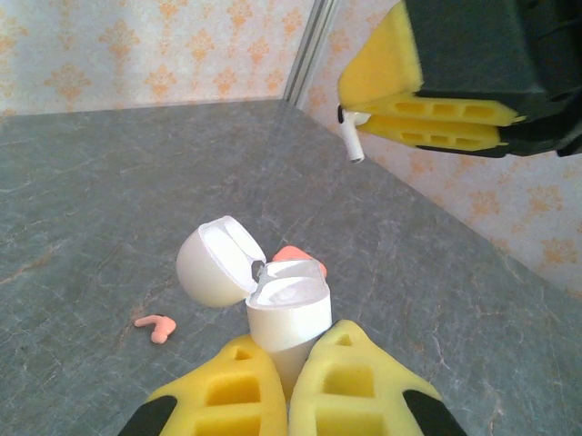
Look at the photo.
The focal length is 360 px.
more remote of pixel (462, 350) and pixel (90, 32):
Pixel (90, 32)
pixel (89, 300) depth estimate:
29.8 cm
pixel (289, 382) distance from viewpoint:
8.4 cm
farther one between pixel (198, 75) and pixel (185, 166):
Pixel (198, 75)
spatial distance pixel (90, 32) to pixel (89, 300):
37.6 cm
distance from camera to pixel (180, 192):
44.8 cm
